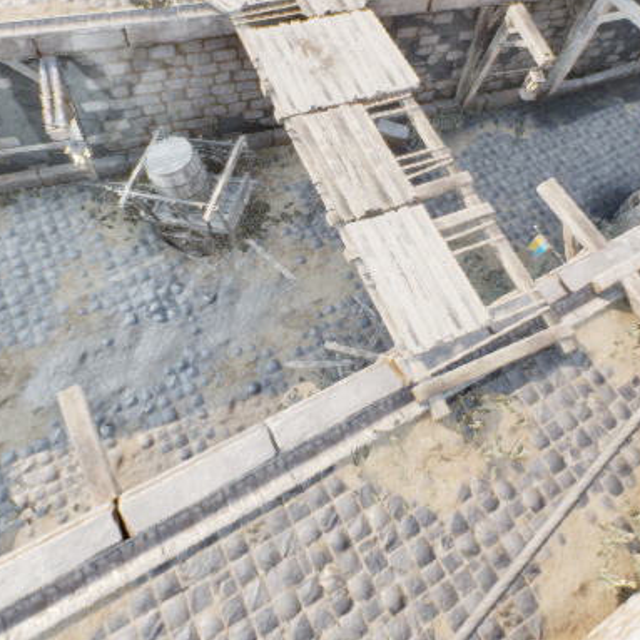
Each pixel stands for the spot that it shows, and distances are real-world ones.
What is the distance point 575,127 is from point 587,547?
1108 cm

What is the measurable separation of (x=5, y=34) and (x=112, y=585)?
8.34 meters

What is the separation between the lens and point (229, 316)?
34.6ft

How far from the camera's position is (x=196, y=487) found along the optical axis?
6.12 m

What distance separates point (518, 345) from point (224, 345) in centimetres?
548

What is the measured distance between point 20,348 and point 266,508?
6.21 m

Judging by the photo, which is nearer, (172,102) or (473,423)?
(473,423)

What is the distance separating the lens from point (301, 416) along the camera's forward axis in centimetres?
652

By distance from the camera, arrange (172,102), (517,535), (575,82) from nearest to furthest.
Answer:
(517,535), (172,102), (575,82)

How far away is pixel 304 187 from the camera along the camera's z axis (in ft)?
38.9

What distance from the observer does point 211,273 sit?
35.6 ft

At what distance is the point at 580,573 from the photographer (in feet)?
20.8

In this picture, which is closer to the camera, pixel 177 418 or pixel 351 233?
pixel 351 233

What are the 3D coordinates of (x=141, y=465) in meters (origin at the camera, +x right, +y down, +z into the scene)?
(-2.96, 2.34, 9.41)

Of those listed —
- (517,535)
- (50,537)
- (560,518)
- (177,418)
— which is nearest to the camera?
(560,518)

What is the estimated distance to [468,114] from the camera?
13.2 m

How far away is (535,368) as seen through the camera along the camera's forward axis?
721 cm

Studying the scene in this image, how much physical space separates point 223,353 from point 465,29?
884 centimetres

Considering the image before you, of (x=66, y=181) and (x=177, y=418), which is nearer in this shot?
(x=177, y=418)

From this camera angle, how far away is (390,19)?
412 inches

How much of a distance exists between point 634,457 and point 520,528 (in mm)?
1840

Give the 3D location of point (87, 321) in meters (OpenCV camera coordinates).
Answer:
(-4.32, -0.04, 10.21)

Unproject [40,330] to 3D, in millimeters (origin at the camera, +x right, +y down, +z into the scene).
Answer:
(-5095, 108, 10061)
